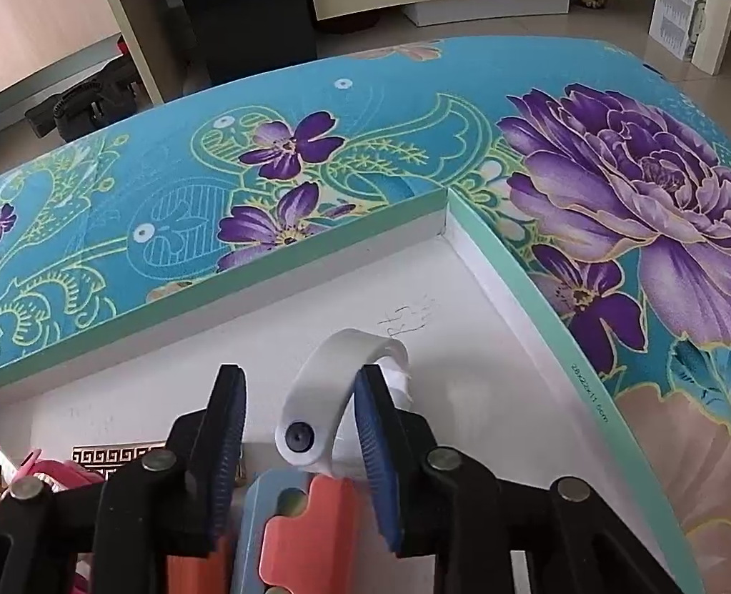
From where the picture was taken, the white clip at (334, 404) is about 5.0 in away.
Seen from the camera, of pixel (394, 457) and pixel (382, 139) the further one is pixel (382, 139).
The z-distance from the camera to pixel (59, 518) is 2.3 in.
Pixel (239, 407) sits 4.2 in from the camera.
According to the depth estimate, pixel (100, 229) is 9.6 in from the camera.
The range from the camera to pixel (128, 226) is 9.6 in.
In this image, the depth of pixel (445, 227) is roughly 8.7 in.
